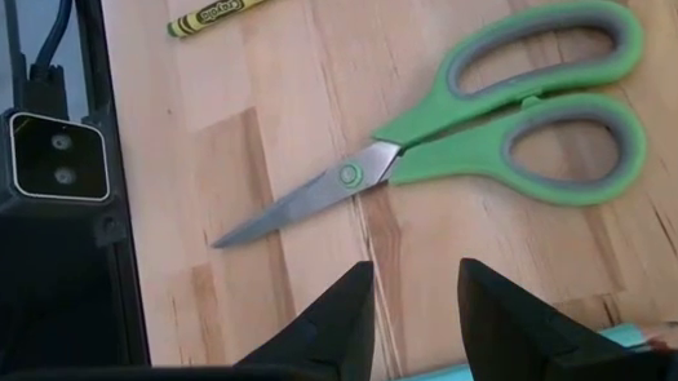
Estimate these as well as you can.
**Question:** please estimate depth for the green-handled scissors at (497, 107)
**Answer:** 15.6 centimeters.

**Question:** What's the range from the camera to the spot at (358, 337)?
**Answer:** 7.2 centimeters.

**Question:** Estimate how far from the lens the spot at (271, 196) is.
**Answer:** 20.2 centimeters.

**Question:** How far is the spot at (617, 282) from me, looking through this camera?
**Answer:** 13.5 centimeters.

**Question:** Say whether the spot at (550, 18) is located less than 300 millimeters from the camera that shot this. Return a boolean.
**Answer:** True

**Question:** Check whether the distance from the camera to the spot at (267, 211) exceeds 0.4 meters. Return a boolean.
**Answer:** False

